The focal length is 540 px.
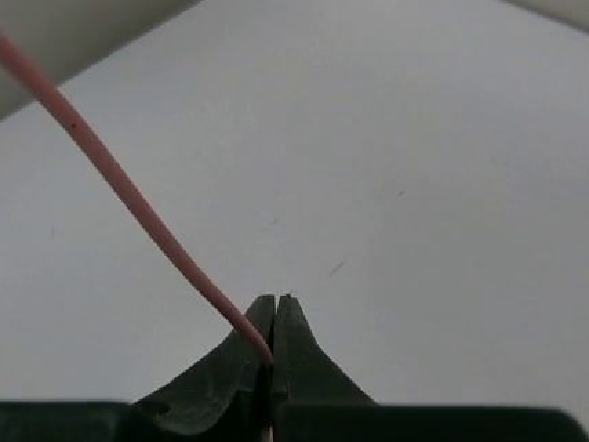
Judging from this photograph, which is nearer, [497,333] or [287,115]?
[497,333]

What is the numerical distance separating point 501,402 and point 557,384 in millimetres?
34

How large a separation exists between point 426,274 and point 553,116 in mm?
176

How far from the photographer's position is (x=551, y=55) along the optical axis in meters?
0.466

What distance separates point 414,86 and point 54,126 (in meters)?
0.339

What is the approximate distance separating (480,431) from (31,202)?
49.3 cm

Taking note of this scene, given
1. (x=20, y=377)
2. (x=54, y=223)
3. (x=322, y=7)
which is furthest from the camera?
(x=322, y=7)

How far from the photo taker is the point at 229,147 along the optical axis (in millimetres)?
463

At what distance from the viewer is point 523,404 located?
29.7 cm

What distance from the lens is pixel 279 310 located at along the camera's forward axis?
0.131 metres

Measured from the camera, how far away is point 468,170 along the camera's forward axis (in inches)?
15.94

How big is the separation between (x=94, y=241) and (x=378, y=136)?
0.241 metres

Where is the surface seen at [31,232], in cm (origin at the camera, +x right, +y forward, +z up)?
(-21.6, 44.2, -1.0)

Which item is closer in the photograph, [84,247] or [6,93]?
[84,247]

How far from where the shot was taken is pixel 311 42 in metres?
0.535

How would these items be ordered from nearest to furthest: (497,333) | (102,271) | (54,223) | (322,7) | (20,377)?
(497,333)
(20,377)
(102,271)
(54,223)
(322,7)

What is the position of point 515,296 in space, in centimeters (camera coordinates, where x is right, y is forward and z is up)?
(13.9, 33.7, -4.7)

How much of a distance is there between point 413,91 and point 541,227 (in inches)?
6.57

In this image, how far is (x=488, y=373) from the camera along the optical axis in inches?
12.23

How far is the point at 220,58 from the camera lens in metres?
0.544

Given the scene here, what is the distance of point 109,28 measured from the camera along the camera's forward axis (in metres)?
0.616

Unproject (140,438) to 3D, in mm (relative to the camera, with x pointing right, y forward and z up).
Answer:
(-10, 35, -14)

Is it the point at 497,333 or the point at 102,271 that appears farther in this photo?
the point at 102,271
